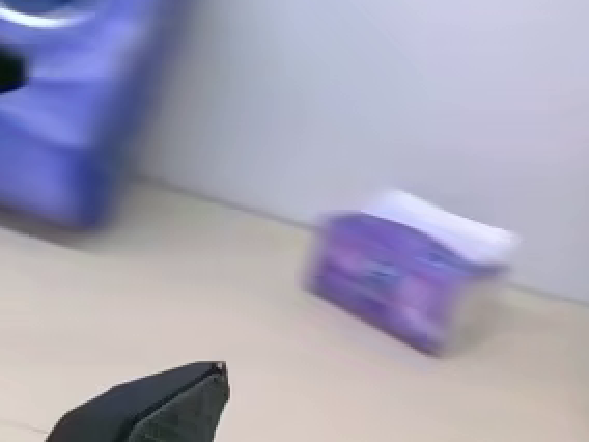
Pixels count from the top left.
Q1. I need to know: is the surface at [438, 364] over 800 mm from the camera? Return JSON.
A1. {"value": false}

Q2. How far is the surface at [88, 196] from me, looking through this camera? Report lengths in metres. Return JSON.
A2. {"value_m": 0.571}

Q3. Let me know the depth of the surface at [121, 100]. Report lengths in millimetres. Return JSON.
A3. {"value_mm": 574}

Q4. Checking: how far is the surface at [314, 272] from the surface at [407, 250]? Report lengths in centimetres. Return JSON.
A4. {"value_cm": 7.1}

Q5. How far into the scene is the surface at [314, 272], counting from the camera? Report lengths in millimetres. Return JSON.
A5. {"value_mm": 608}

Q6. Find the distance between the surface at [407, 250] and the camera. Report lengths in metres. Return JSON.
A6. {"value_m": 0.591}

